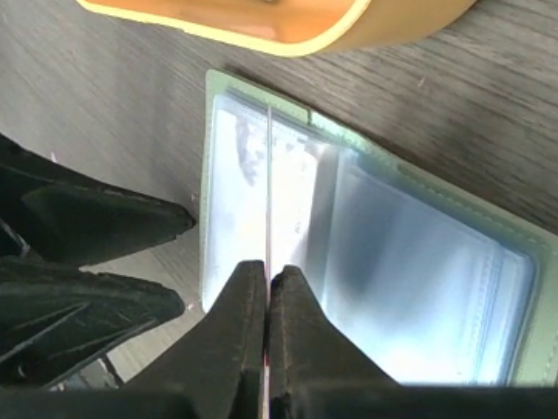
sensor-to-spot at (473, 169) distance: 16.7 cm
3D distance between the spot at (271, 297) and the spot at (167, 336): 24.1 cm
depth to the spot at (271, 297): 12.0 cm
camera range to the spot at (166, 302): 26.1 cm
the spot at (25, 42) depth: 45.4 cm
point-to-point distance the spot at (207, 249)–the spot at (25, 42): 26.4 cm
depth at the spot at (207, 249): 27.6 cm
